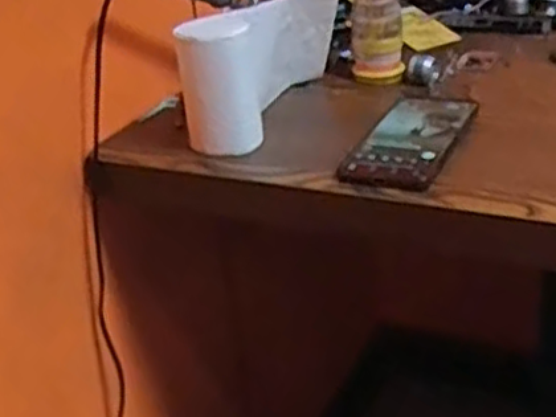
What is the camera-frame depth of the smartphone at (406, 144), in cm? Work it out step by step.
Opposite edges: (336, 177), (477, 104)
Physical size across the line of sight ≈ 12.8 cm
Size in the image = √((477 - 336)² + (177 - 104)²) = 159 px
Focal length ≈ 860 px
Depth = focal length · physical size / size in the image = 860 · 12.8 / 159 = 69.2 cm
